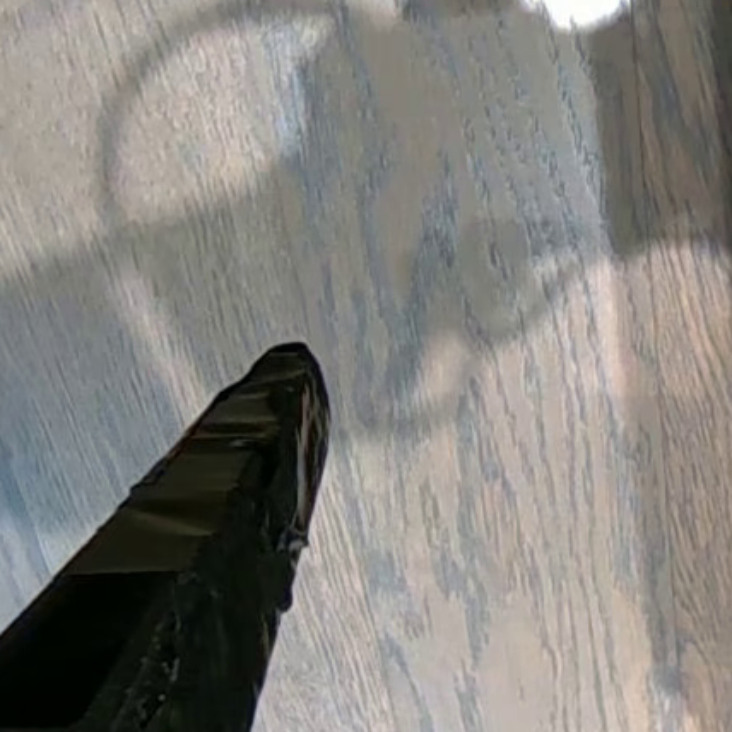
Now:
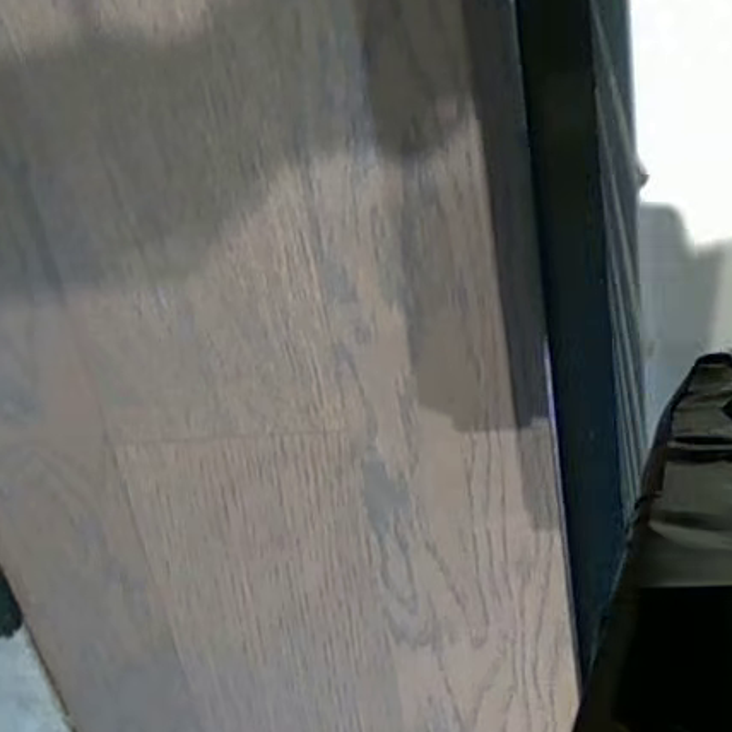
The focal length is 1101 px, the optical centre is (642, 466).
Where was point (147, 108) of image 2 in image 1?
[149, 382]
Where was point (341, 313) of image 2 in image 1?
[387, 604]
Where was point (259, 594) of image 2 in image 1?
out of view
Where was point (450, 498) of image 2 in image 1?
out of view
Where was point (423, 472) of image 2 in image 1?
out of view
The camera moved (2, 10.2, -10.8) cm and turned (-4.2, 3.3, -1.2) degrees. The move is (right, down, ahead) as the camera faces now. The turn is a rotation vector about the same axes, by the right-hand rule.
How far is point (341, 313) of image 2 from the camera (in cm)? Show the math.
Match in image 1: (387, 604)
Lens distortion: small
With the camera's turn undone = (387, 604) rotated by (4.2, -3.3, 1.2) degrees = (319, 518)
Parallax in y = 518 − 313 = 205 px
Pixels from centre = 518 − 466 = 52 px
Depth = (focal length × move down − pixels from centre × move ahead) ÷ parallax = (1101 × 10.2 − 52 × (-10.8)) ÷ 205 = (11230.2 − (-561.6)) ÷ 205 = 11791.8 ÷ 205 = 57.5 cm
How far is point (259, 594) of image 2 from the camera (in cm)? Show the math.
Match in image 1: out of view, so can't triangulate
Depth ≈ 65.6 cm
